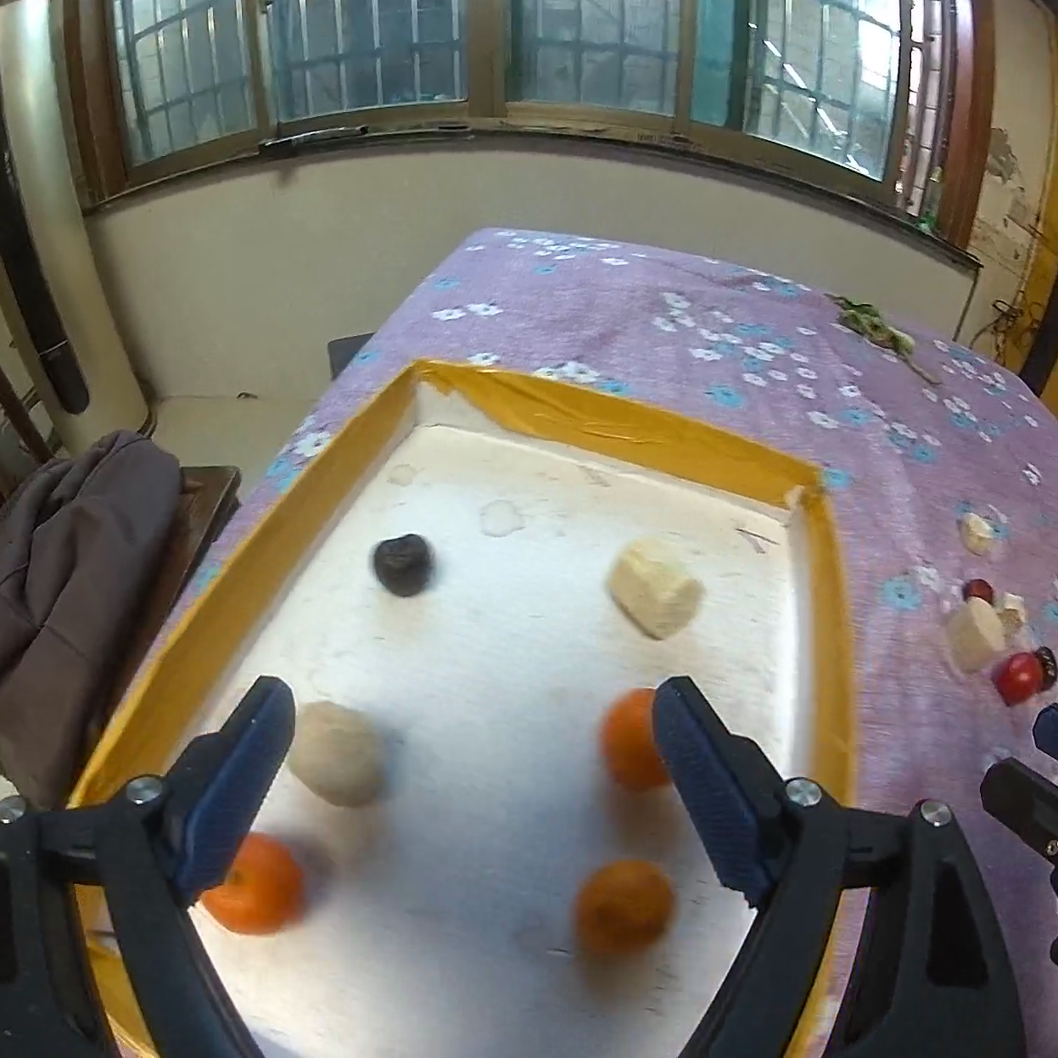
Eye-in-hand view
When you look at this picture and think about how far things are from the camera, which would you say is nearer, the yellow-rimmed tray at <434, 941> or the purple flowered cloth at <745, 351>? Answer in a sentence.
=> The nearer to the camera, of the yellow-rimmed tray at <434, 941> and the purple flowered cloth at <745, 351>, is the yellow-rimmed tray.
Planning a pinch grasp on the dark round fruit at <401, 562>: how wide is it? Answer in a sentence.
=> For the dark round fruit at <401, 562>, the width is 2.4 cm.
